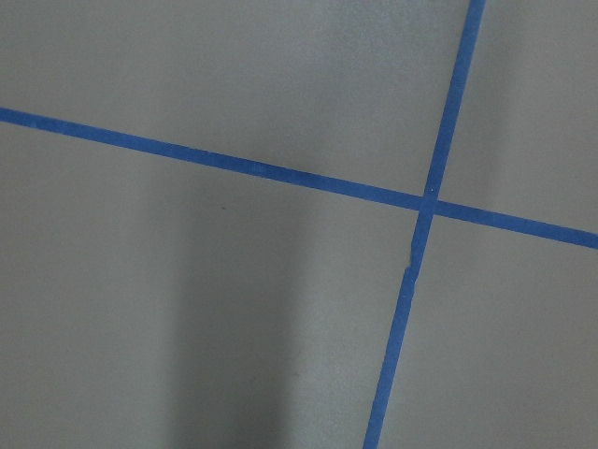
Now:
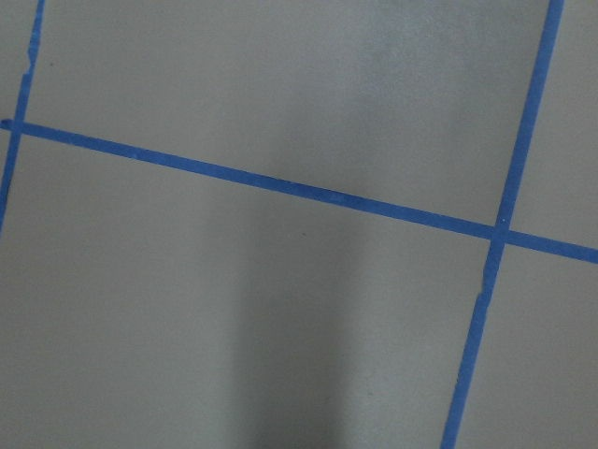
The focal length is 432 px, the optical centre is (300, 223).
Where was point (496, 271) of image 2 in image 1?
[424, 244]
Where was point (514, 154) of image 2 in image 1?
[442, 121]
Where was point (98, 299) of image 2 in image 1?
[1, 282]
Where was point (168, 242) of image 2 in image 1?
[77, 219]
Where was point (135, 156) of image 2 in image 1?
[36, 123]
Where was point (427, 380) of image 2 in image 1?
[355, 357]
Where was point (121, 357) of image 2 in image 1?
[30, 345]
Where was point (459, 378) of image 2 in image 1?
[387, 354]
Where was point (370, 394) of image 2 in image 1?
[297, 374]
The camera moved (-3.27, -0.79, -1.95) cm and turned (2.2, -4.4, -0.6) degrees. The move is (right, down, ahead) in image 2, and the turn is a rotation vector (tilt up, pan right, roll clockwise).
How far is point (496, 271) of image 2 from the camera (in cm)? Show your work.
In image 1: (424, 244)
Lens distortion: small
With the camera's turn undone = (424, 244) rotated by (-2.2, 4.4, 0.6) degrees = (461, 263)
Disparity in x = 461 − 496 = -35 px
Pixels from centre = 461 − 300 = 161 px
Depth = (focal length × move right − pixels from centre × move ahead) / disparity = (432 × (-3.27) − 161 × (-1.95)) / (-35) = (-1412.64 − (-313.95)) / (-35) = -1098.69 / (-35) = 31.4 cm
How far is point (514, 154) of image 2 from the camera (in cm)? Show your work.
In image 1: (442, 121)
Lens distortion: small
With the camera's turn undone = (442, 121) rotated by (-2.2, 4.4, 0.6) degrees = (479, 137)
Disparity in x = 479 − 514 = -35 px
Pixels from centre = 479 − 300 = 179 px
Depth = (focal length × move right − pixels from centre × move ahead) / disparity = (432 × (-3.27) − 179 × (-1.95)) / (-35) = (-1412.64 − (-349.05)) / (-35) = -1063.59 / (-35) = 30.4 cm
